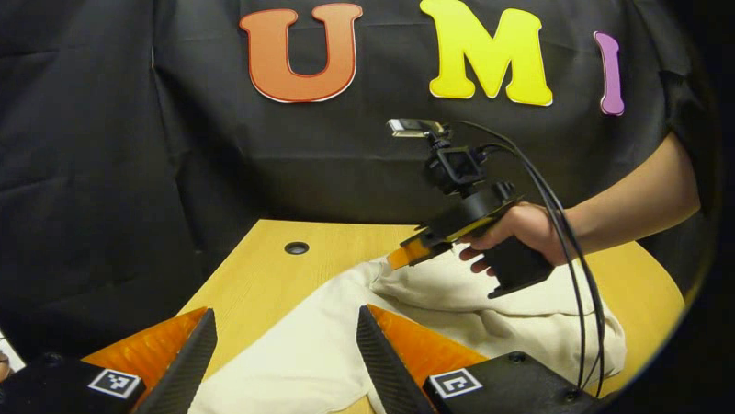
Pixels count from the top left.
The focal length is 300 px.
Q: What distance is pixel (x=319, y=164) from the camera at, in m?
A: around 0.704 meters
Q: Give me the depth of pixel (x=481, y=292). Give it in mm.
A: around 422 millimeters
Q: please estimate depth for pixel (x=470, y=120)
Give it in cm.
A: around 64.7 centimeters
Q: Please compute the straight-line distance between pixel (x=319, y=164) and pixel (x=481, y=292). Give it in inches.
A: around 19.3 inches
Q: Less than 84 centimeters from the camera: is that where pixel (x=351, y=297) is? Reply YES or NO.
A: YES
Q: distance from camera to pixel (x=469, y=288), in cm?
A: around 43.3 centimeters
